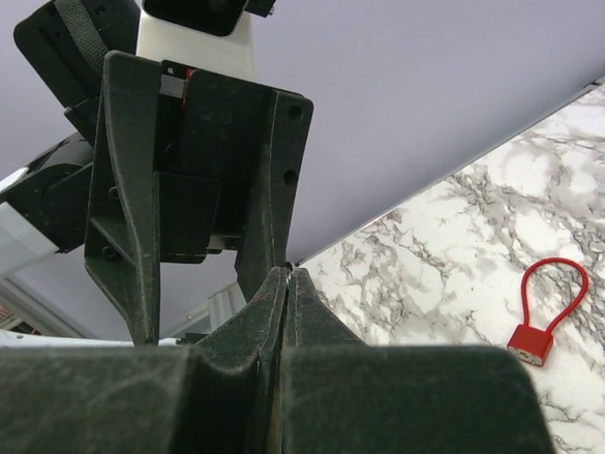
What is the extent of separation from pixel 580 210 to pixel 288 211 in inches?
18.47

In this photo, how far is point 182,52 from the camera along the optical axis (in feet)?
0.609

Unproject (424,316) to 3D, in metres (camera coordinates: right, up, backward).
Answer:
(0.150, -0.110, -0.496)

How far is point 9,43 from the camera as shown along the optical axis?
1.570 ft

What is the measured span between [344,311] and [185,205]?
15.79 inches

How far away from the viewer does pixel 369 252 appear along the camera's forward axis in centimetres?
62.7

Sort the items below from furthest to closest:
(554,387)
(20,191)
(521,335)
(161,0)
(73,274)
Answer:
(73,274), (521,335), (554,387), (20,191), (161,0)

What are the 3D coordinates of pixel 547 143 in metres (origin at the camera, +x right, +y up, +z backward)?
(0.378, 0.129, -0.615)

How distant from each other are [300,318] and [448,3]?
64.7 cm

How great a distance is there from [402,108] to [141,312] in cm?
59.4

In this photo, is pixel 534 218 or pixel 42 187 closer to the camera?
pixel 42 187

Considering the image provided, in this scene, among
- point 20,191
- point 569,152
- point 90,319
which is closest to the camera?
point 20,191

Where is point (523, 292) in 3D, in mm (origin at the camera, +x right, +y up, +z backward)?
(247, -73, -448)

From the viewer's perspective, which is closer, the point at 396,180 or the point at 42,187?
the point at 42,187

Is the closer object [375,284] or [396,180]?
[375,284]

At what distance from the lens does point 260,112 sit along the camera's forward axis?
7.85 inches

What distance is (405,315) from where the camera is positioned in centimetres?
51.0

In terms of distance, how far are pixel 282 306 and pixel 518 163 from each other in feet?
2.022

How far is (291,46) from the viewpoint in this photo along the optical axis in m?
0.567

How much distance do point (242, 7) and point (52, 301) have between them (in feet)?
2.124

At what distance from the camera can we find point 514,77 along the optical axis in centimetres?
67.7

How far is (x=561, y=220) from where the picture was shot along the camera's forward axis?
0.501 m

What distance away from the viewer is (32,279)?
63.3 centimetres
